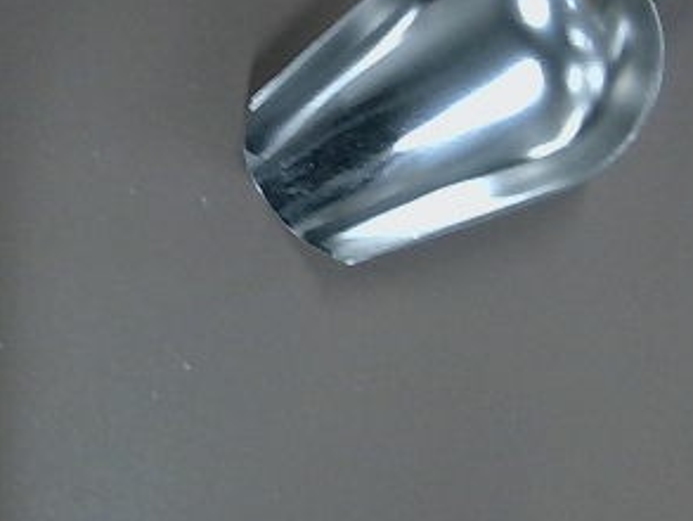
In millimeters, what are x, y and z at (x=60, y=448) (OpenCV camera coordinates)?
(-107, 71, 409)

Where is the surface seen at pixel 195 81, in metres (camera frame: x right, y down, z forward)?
(-0.056, -0.066, 0.396)

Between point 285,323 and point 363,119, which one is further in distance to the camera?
point 285,323

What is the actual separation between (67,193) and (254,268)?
0.075 metres

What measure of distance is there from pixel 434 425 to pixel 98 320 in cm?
13.5

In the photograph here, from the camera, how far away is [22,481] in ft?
1.340

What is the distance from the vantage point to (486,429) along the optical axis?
43.8 centimetres

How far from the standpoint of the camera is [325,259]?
1.365 ft

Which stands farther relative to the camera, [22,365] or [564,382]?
[564,382]

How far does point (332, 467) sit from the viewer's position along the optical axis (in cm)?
43.0

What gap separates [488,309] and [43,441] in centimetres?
17.6

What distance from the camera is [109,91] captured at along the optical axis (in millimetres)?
391

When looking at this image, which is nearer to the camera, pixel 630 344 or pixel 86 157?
pixel 86 157

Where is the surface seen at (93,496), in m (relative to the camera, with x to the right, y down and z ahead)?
(-0.096, 0.089, 0.414)

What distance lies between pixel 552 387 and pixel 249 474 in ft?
0.399

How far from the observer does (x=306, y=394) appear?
0.423m

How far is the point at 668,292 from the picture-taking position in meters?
0.443

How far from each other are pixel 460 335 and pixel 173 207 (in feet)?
0.395

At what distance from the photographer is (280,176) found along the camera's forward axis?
398 mm

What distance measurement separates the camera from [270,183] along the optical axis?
0.400m

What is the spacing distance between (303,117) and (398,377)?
0.358ft
